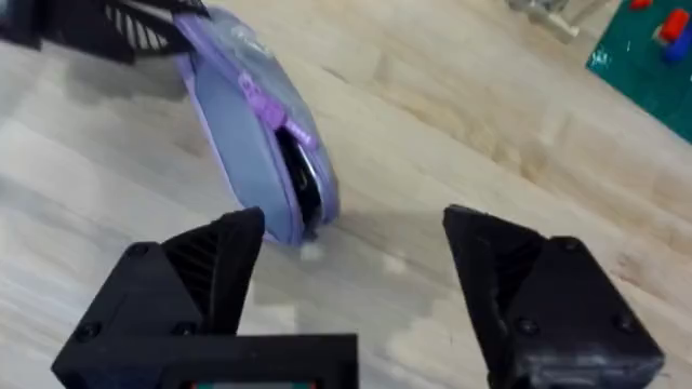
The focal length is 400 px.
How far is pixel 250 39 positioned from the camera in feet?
1.087

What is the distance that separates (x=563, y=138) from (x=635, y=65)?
0.400ft

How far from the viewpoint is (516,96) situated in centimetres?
42.4

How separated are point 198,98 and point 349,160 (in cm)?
14.9

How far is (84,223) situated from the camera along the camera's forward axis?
14.10 inches

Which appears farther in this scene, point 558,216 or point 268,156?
point 558,216

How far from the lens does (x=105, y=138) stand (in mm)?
366

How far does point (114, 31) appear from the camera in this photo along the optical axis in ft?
0.885

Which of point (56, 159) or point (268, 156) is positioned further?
point (56, 159)

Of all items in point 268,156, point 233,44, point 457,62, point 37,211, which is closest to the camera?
point 268,156

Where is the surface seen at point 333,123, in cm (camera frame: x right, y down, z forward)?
(-1.7, -6.6, 39.6)

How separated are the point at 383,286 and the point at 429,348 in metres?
0.077

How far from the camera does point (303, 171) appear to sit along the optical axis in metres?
0.296

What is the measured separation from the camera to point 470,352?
396 mm

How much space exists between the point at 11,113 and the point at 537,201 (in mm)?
514

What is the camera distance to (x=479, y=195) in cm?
41.1

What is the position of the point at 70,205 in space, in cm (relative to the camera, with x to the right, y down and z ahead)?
(-25.3, 1.5, 35.8)
